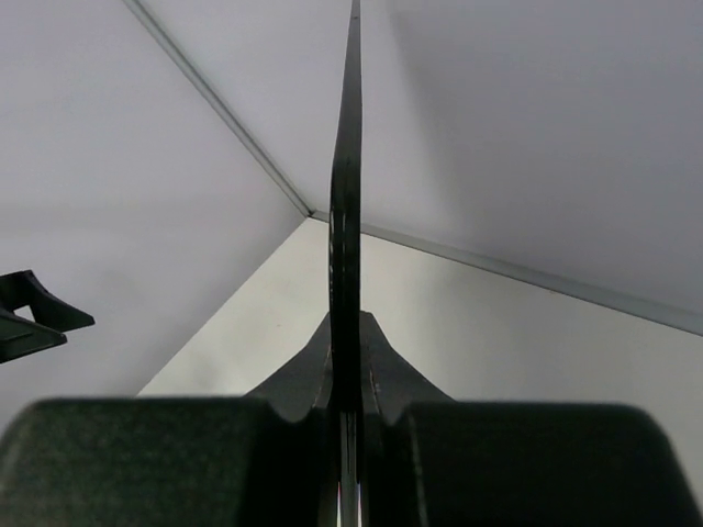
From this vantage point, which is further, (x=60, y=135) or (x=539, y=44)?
(x=60, y=135)

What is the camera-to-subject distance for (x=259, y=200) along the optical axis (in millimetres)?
1084

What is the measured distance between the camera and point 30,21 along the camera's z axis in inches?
30.43

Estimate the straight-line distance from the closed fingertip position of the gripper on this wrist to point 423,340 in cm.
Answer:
47.4

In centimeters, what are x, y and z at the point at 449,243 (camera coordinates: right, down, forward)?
(16.0, -4.3, 70.8)

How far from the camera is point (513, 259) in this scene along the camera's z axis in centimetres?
60.6

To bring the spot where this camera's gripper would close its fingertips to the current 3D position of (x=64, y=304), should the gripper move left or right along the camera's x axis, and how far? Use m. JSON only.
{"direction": "left", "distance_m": 0.419}

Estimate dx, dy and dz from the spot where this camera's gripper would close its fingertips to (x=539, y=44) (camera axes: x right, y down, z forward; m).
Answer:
(0.150, -0.196, 0.187)

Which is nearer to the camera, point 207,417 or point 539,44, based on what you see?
point 207,417

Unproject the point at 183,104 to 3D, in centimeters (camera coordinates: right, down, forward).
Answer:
(-37.3, -36.3, 94.0)

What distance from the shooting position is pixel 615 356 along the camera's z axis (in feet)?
1.454

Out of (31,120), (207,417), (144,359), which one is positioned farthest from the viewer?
(144,359)

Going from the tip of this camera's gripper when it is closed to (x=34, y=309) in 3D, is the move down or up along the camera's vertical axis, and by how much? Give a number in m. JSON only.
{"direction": "down", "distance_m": 0.039}

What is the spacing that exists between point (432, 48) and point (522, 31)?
102 mm

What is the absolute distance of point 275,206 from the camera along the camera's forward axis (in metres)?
1.109

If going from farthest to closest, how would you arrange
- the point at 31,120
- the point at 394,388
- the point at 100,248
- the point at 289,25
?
the point at 100,248 > the point at 31,120 > the point at 289,25 > the point at 394,388

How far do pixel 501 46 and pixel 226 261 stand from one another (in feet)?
2.814

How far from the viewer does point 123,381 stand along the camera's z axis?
1.013 metres

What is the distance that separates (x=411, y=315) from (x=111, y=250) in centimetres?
68.8

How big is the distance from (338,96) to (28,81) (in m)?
0.624

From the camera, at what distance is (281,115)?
2.609 feet

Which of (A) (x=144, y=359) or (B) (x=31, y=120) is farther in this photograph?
(A) (x=144, y=359)

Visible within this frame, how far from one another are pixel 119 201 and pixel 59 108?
20.2 cm

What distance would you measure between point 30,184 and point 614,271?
100.4 cm

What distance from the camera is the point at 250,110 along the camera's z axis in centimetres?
88.4

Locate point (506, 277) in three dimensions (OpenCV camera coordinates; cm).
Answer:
(21.7, 1.1, 60.2)

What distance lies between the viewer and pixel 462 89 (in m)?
0.429
